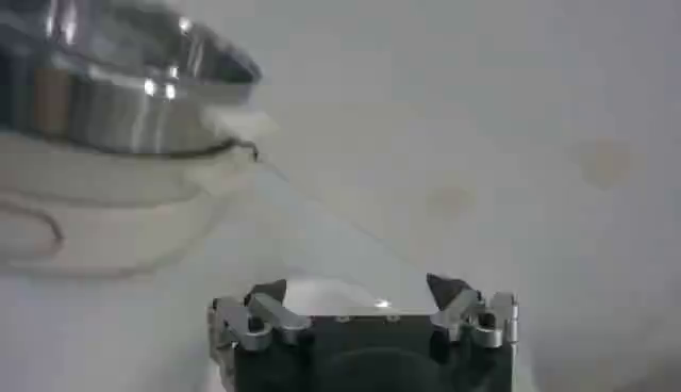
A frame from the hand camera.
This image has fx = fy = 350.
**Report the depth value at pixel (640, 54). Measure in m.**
Approximately 0.457 metres

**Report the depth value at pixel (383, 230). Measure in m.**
Approximately 0.658 metres

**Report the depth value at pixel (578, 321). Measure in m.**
Approximately 0.592 metres

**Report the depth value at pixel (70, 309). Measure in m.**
Approximately 0.299 metres

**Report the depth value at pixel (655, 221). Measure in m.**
Approximately 0.509 metres

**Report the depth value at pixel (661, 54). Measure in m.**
Approximately 0.450 metres

